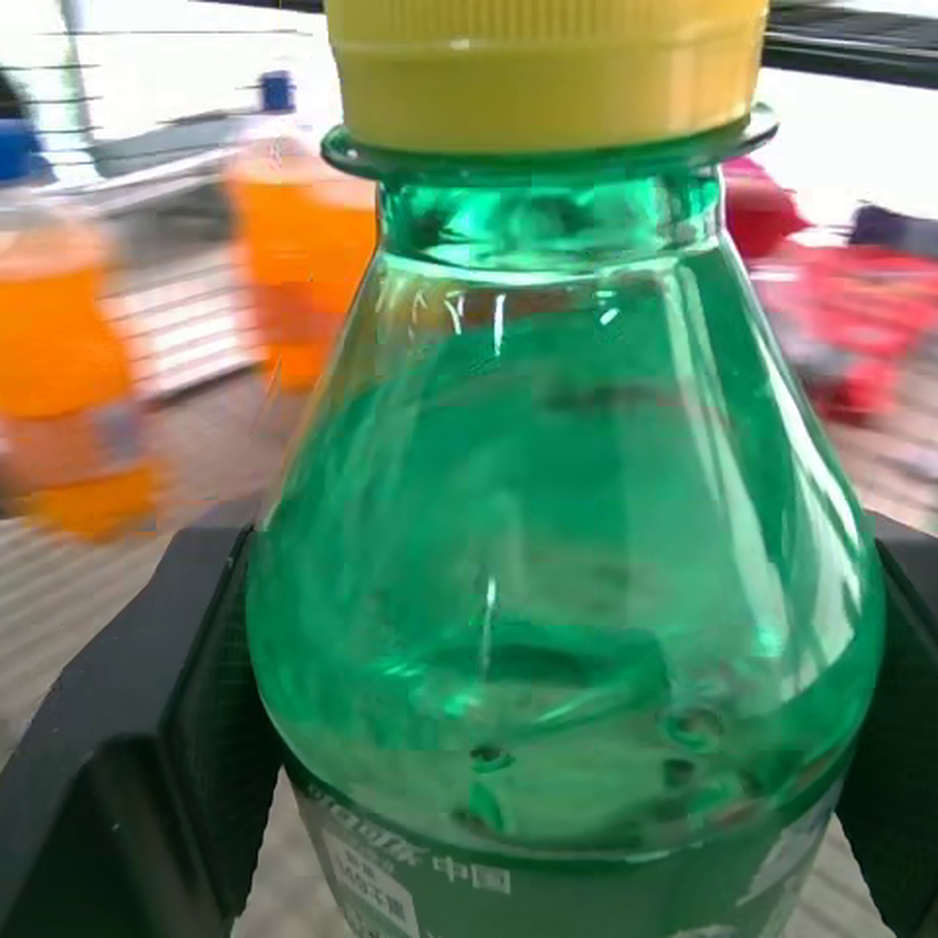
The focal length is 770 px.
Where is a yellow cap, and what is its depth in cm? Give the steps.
Location: (471, 79)
Edges: (341, 77), (755, 77)
Size in pixels = 755 - 341 = 414 px
Physical size ~ 3.1 cm
Distance = focal length * physical size / size in pixels = 770 * 3.1 / 414 = 5.8 cm
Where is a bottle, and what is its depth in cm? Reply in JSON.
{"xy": [24, 255], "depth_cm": 26.6}
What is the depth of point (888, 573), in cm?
7.2
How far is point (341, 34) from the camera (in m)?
0.057
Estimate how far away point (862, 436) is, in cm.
38.8
